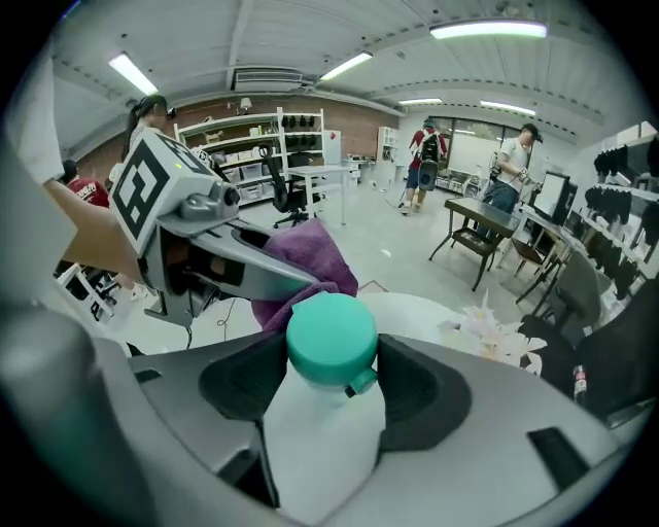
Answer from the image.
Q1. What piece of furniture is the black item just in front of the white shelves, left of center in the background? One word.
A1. Chair

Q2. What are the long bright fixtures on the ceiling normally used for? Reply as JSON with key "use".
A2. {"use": "lighting the room"}

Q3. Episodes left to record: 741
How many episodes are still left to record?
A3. 741 episodes left

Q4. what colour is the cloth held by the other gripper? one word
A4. Purple

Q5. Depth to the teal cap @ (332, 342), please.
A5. about 0.07 m

